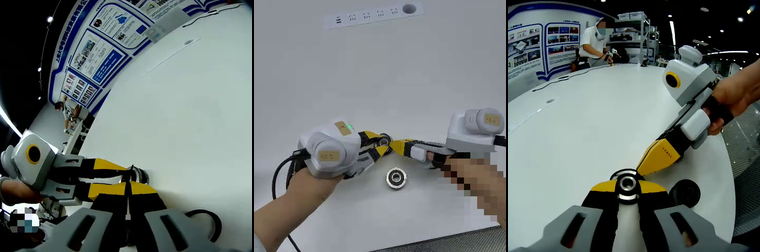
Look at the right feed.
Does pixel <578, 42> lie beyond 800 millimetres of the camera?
yes
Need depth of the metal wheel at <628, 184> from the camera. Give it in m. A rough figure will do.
Close to 0.13 metres.
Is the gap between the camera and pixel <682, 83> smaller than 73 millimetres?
no
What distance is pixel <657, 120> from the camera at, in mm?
The depth is 267 millimetres.
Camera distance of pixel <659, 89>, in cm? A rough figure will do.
It's 49 centimetres away.
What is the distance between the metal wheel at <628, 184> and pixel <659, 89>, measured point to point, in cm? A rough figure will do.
They're about 45 centimetres apart.
